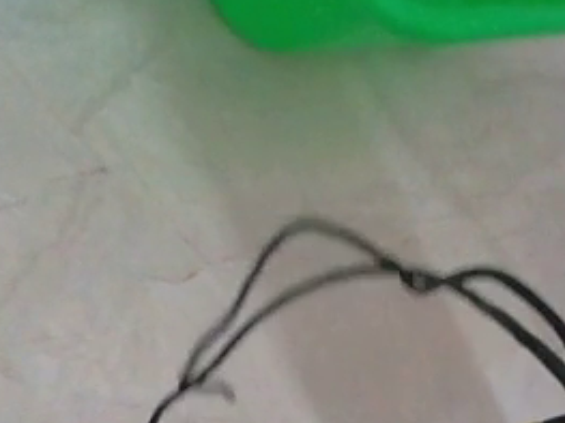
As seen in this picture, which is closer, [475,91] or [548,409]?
[548,409]

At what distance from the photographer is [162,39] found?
0.37m

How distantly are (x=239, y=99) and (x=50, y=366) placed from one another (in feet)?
0.51

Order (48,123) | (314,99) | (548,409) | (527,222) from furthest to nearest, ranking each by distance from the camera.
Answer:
(527,222)
(548,409)
(314,99)
(48,123)

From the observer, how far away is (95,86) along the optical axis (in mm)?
342

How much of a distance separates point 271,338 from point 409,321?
0.09 metres

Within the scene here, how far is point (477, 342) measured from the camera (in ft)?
1.50

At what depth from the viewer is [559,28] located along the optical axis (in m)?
0.41

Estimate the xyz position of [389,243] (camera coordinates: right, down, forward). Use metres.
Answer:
(0.055, 0.017, 0.432)

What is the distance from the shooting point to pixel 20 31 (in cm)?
32.7

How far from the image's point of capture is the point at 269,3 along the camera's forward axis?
0.36m

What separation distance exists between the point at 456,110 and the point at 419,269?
0.375 ft

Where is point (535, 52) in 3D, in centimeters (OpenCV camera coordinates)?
(17.3, -10.7, 59.2)

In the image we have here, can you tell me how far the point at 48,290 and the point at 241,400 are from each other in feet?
0.30

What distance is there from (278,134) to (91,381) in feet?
0.51

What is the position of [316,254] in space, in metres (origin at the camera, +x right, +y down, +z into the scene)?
(0.016, 0.021, 0.396)

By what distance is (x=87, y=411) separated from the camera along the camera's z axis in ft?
0.97

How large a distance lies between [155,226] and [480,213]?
225 mm

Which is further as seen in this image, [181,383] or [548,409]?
[548,409]

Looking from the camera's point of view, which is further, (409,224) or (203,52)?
(409,224)

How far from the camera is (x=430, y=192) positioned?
0.47 metres

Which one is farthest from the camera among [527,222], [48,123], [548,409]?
[527,222]

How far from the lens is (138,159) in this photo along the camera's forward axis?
34.5 centimetres
